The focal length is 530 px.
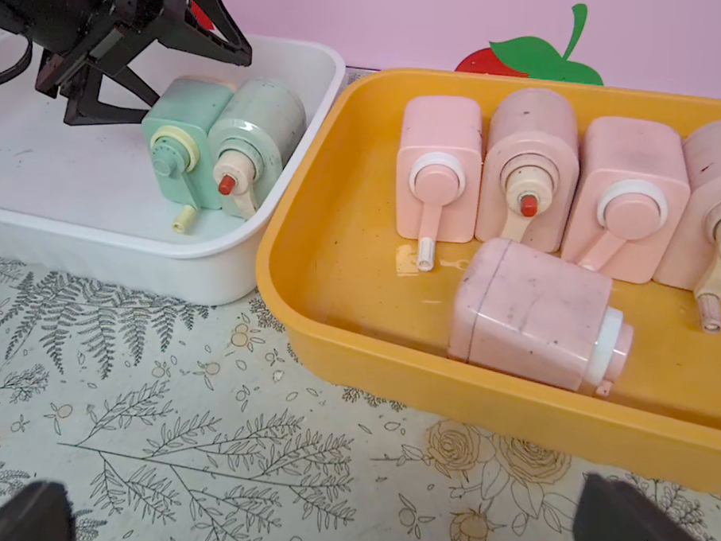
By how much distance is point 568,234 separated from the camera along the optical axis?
34.7cm

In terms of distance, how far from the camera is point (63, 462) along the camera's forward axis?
11.64 inches

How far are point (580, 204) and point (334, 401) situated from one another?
0.18 m

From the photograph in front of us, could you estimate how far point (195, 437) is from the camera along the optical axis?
0.998 ft

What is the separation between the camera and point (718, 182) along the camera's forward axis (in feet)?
0.99

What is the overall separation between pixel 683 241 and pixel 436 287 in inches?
5.74

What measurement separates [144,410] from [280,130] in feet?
0.61

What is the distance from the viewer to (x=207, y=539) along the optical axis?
272 mm

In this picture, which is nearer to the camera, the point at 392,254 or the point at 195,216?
the point at 392,254

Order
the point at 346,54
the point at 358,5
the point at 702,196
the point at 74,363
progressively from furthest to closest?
the point at 346,54, the point at 358,5, the point at 74,363, the point at 702,196

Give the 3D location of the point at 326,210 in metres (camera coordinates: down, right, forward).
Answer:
(-0.041, -0.025, 0.377)

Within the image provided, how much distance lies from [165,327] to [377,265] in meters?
0.15

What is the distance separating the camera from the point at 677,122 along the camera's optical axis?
14.93 inches

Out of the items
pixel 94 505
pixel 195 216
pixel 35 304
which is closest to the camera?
pixel 94 505

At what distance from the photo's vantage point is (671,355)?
334 millimetres

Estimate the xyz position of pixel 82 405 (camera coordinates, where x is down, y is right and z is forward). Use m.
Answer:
(0.074, -0.167, 0.318)

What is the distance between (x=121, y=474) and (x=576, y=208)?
298 mm

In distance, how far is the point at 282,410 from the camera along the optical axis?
315 millimetres

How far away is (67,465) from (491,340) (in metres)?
0.23

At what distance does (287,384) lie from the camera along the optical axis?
32.5cm

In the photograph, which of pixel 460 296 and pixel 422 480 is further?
pixel 422 480

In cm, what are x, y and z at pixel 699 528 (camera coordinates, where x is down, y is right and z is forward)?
(11.1, 15.7, 27.7)

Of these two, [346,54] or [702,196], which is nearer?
[702,196]
